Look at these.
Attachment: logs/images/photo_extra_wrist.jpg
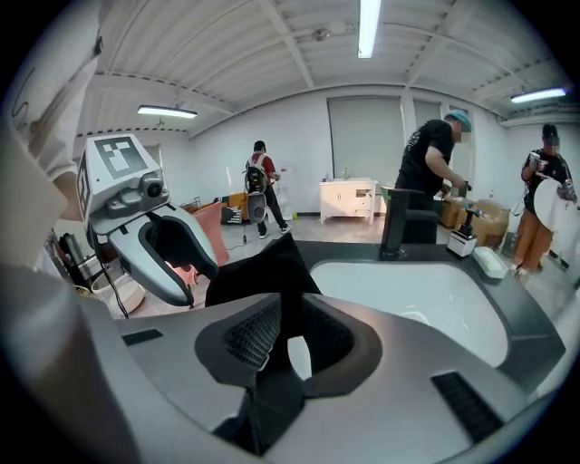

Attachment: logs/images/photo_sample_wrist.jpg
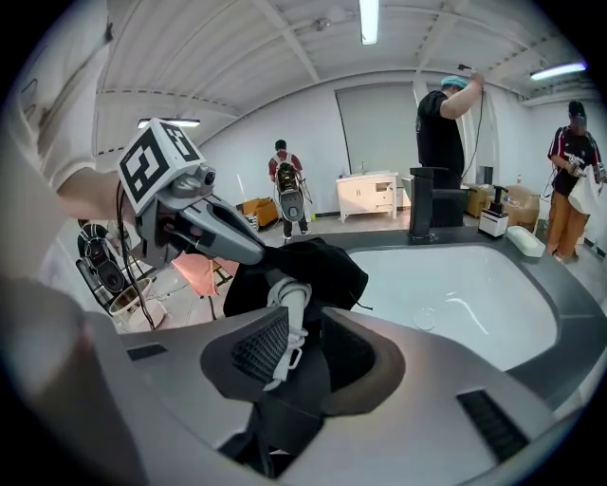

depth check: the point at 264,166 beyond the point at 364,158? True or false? true
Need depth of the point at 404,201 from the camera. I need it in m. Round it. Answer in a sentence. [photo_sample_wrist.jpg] It's about 2.4 m away.
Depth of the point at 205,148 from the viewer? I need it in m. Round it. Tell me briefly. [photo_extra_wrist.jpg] 3.4 m.
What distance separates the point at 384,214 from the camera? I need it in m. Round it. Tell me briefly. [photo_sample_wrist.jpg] Roughly 2.5 m.
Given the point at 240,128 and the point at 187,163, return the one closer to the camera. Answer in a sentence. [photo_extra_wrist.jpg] The point at 240,128 is in front.
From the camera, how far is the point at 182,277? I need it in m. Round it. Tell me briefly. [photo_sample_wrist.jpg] Somewhere near 2.0 m.
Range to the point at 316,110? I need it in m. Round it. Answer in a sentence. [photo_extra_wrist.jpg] It's 2.3 m away.
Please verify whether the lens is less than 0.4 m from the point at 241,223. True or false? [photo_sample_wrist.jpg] true
